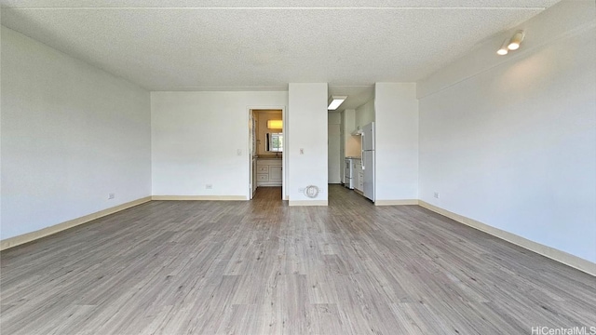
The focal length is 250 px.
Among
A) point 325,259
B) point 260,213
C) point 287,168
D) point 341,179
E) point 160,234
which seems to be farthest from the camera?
point 341,179

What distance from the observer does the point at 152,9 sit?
8.10 ft

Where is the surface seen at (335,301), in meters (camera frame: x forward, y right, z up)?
(1.72, 0.26, -0.94)

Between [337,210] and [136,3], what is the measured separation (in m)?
4.09

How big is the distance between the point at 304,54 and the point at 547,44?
2.70m

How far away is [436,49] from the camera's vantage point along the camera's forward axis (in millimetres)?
3457

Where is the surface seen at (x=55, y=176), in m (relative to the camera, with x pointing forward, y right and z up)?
(3.38, -3.33, -0.12)

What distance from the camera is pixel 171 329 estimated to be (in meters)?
1.43

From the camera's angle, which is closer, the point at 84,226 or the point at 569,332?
the point at 569,332

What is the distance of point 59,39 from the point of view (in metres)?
3.11

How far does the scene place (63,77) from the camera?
3.54 metres

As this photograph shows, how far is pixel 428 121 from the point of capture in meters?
4.78

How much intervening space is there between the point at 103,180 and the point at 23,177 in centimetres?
133

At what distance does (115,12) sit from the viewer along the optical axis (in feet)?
8.29

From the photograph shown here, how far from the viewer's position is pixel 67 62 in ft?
11.8

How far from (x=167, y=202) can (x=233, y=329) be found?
486 centimetres

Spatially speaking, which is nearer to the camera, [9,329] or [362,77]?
[9,329]

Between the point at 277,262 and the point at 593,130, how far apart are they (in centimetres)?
305

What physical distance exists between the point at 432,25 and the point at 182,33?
2919mm

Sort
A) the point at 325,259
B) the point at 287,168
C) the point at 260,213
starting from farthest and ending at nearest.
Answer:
the point at 287,168 > the point at 260,213 > the point at 325,259

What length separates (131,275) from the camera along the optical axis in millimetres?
2107

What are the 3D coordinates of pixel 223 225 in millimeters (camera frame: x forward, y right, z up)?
(3691, -1111, -873)

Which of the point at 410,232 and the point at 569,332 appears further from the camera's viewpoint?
the point at 410,232
